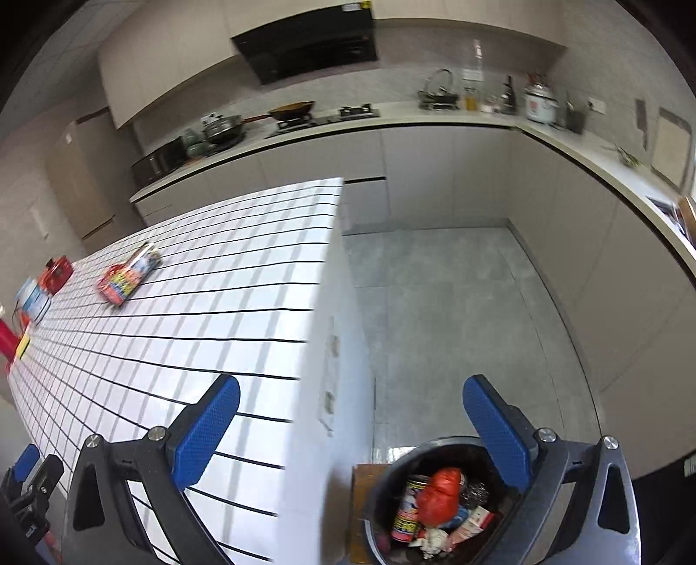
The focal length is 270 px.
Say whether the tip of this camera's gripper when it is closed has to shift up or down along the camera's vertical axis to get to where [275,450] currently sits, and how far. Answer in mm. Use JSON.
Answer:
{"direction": "down", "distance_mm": 74}

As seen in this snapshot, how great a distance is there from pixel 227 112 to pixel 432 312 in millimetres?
2117

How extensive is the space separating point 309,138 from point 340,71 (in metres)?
0.690

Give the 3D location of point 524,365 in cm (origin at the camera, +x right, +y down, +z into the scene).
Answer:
(77.4, 29.3, 98.5)

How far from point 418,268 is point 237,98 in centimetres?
187.6

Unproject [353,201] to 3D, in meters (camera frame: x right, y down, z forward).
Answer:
(0.019, -0.629, 1.639)

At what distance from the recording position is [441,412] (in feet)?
3.099

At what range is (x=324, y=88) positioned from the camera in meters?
1.480

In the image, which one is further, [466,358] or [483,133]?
[483,133]

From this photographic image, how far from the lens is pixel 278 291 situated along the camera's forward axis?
0.936 feet

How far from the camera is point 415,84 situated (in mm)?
1406

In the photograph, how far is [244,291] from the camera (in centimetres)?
29.6

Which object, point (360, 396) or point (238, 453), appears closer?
point (238, 453)

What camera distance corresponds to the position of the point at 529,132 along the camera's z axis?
100.7 cm

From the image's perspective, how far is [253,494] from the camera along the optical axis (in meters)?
0.144

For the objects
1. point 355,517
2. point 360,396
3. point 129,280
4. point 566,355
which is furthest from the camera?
point 566,355

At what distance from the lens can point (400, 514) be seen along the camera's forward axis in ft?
1.121

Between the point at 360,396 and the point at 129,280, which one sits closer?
the point at 129,280

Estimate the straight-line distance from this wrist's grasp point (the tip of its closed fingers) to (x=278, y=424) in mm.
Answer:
98

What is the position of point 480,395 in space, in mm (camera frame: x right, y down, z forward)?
(51, 38, 92)

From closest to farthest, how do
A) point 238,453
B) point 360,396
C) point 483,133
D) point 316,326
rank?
point 238,453, point 316,326, point 360,396, point 483,133

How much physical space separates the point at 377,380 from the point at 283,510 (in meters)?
0.982

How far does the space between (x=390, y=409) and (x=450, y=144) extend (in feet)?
4.673

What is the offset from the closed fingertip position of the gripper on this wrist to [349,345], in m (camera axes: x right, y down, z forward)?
(-0.004, 0.061, 0.442)

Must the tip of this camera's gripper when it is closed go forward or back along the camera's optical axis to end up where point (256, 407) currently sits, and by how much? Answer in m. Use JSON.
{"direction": "forward", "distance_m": 0.066}

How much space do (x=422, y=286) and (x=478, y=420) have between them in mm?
1369

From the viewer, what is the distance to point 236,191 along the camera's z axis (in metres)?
1.590
